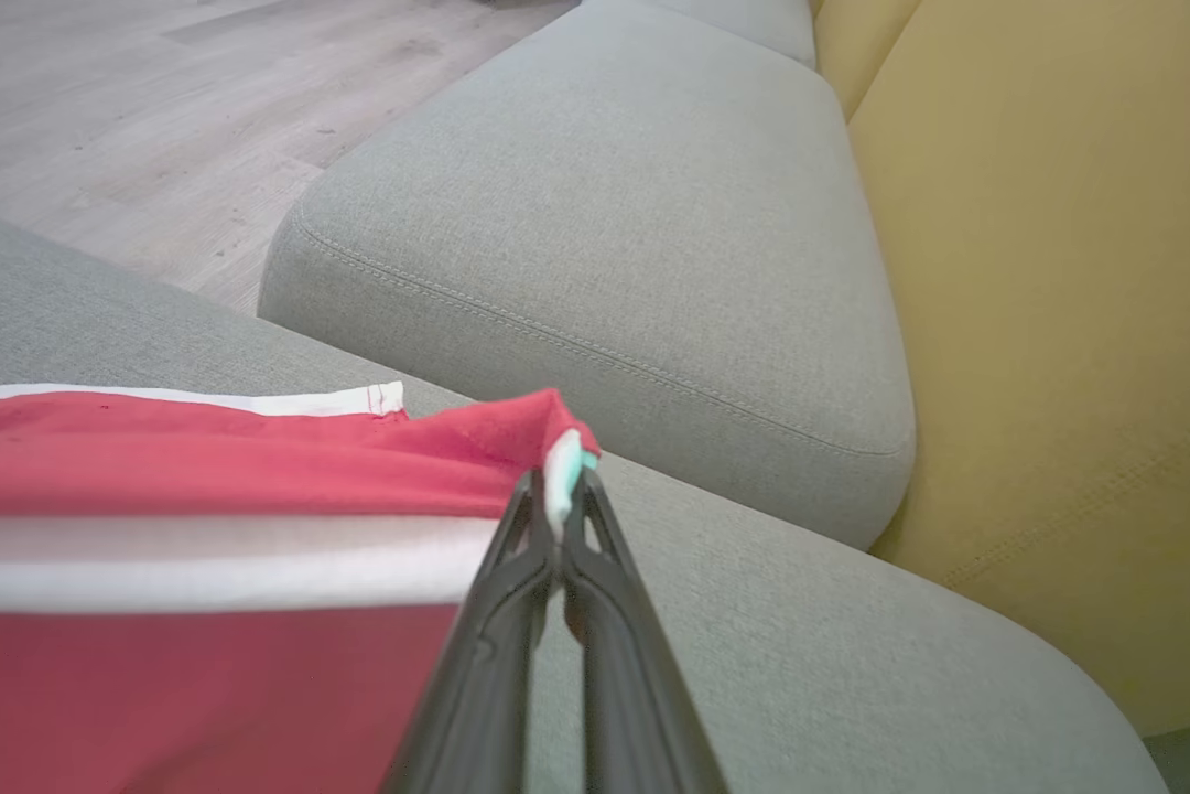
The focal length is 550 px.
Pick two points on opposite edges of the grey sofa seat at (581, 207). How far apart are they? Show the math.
Physical size ≈ 50.4 cm
Edges: (384, 131), (897, 329)
Size in pixels = √((897 − 384)² + (329 − 131)²) = 550 px
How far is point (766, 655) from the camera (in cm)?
24.1
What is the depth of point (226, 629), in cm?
17.1
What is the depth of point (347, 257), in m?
0.404
